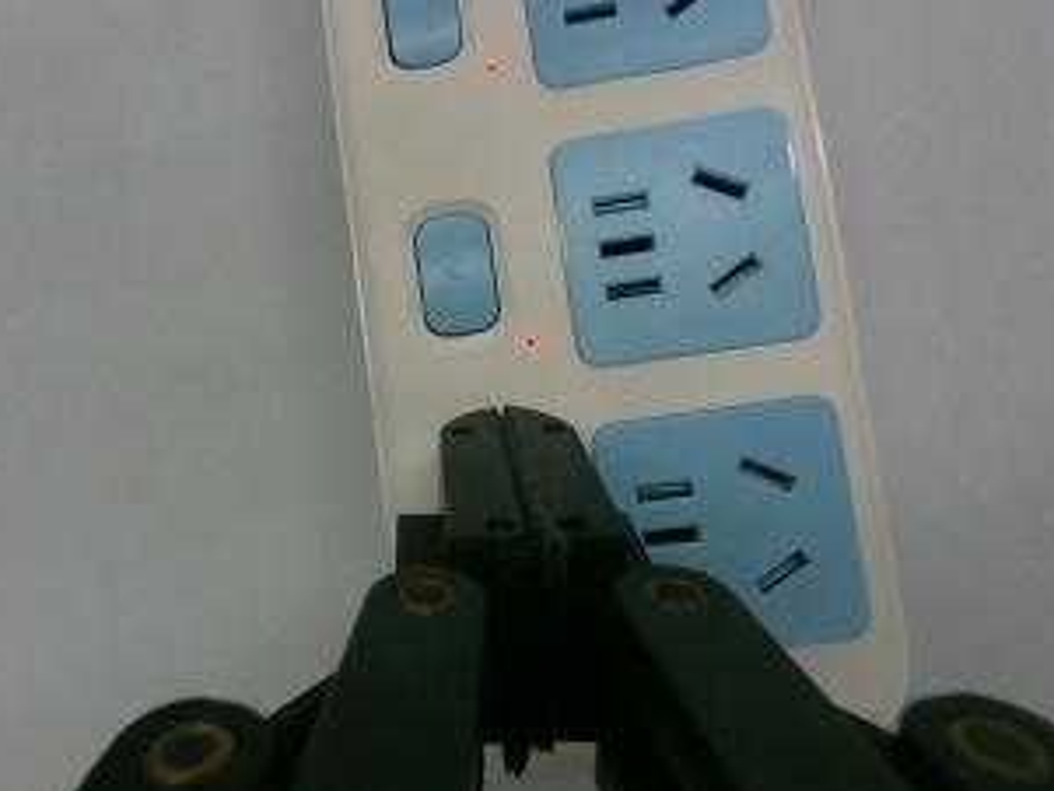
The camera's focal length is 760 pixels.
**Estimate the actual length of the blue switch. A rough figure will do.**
0.02 m

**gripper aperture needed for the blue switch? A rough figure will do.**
0.01 m

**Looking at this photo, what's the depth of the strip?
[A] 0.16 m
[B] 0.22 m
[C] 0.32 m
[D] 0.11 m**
[D]

